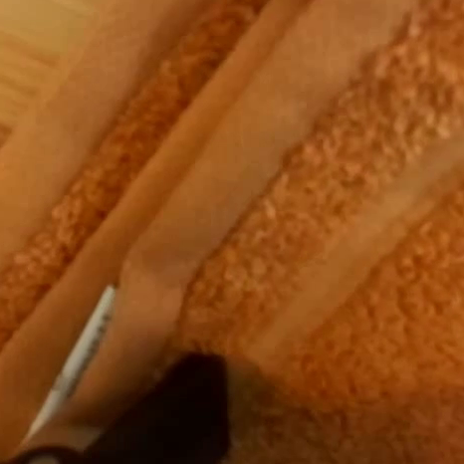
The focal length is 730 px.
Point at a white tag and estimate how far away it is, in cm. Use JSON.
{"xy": [96, 328], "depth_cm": 13.5}
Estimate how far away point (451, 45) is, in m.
0.121
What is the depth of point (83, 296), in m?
0.136
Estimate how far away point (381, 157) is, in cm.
12.6
